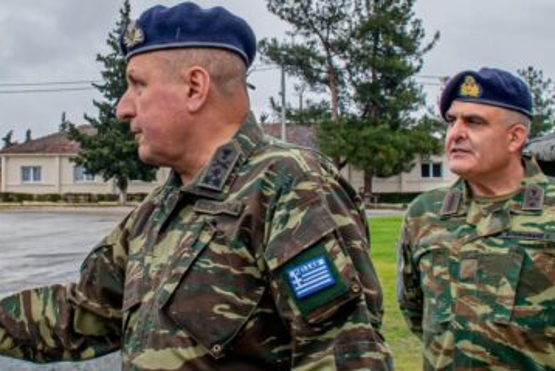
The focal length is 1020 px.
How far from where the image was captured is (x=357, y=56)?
62292mm

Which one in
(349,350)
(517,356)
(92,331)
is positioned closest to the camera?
(349,350)

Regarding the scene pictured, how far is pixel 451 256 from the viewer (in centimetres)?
384

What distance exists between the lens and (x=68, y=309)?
2.84m

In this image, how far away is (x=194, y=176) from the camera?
100 inches

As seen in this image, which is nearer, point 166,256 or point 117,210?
point 166,256

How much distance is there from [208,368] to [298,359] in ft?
0.72

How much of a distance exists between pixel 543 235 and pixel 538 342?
0.38 metres

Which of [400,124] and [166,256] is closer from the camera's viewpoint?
[166,256]

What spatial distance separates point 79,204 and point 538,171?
200 ft

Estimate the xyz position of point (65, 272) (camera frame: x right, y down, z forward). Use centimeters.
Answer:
(-351, 144, 1666)

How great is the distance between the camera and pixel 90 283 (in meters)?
2.82

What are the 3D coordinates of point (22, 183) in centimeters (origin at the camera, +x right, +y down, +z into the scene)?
(-1845, -15, 7263)

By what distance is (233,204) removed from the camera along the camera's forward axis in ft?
7.77

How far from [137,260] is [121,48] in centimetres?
54

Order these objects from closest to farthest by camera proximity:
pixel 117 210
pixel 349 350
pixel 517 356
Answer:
pixel 349 350, pixel 517 356, pixel 117 210

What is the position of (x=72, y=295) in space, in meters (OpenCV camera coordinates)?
(-0.58, 0.31, 2.85)

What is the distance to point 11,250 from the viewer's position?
72.3ft

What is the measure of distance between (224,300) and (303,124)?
61.1m

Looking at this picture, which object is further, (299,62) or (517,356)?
(299,62)

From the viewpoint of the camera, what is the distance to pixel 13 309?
285 centimetres

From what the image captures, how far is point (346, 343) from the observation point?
7.31 feet

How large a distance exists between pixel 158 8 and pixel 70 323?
36.2 inches
